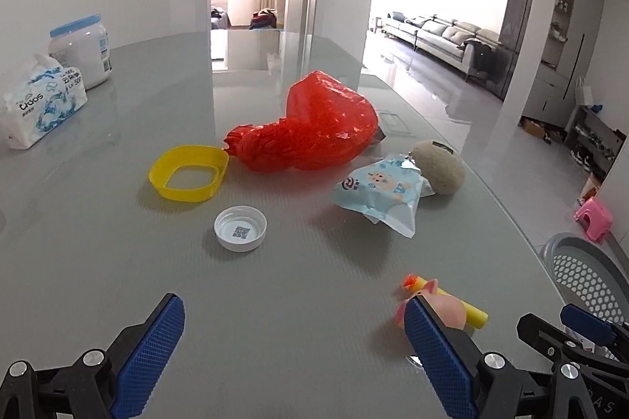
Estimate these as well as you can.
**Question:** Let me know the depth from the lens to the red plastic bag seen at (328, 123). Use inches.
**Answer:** 9.8 inches

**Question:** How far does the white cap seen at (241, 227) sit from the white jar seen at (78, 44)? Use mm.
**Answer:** 554 millimeters

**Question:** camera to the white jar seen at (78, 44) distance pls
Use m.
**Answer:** 0.410 meters

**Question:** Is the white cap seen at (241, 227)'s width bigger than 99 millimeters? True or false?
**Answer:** false

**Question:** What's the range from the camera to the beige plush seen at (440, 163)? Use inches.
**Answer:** 10.6 inches

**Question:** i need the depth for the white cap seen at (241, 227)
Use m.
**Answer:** 0.238 meters

